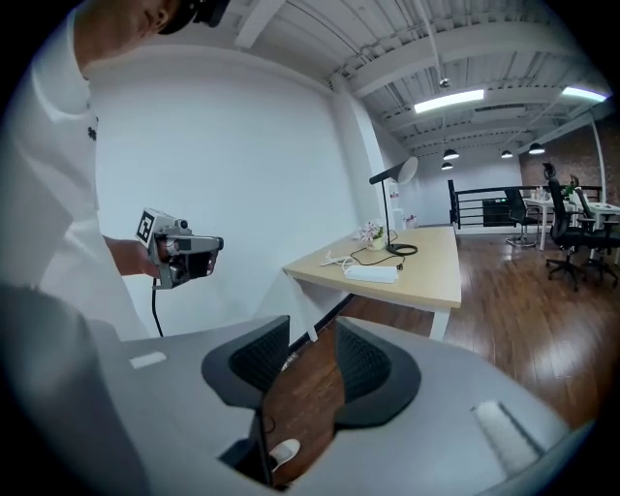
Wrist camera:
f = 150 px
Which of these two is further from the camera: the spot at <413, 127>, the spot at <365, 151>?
The spot at <413, 127>.
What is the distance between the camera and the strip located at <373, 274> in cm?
About 56.4 centimeters.
